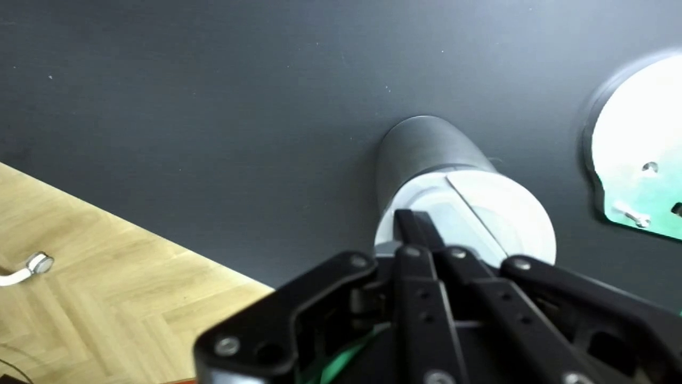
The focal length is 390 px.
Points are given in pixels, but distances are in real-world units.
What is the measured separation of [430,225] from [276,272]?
35.8cm

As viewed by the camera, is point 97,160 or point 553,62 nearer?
point 553,62

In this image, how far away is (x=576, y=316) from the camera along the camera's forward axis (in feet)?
0.350

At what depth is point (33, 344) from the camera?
1.524m

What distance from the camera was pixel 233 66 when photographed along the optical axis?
0.415 metres

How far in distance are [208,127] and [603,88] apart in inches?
16.18

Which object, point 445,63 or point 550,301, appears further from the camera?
point 445,63

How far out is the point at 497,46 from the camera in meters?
0.383

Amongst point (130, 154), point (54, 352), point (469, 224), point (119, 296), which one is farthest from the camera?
point (54, 352)

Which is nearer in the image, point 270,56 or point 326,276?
point 326,276

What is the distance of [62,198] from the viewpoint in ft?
4.363

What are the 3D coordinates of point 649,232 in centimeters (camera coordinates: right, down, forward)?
(32.8, 4.1, 42.0)

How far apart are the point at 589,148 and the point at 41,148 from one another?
608 mm

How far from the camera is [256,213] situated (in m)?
0.460

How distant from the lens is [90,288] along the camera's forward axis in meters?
1.423

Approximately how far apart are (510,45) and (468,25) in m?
0.045

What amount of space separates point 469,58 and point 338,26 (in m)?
0.135

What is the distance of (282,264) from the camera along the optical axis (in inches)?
18.73

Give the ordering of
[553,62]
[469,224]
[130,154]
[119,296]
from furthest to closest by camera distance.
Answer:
[119,296]
[130,154]
[553,62]
[469,224]

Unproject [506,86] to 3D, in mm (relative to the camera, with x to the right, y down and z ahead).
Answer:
(164, -108, 392)

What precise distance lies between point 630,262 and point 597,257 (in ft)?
0.114

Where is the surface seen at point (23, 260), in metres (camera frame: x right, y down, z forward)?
(-1.160, 0.241, 1.417)

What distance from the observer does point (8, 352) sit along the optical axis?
5.083ft
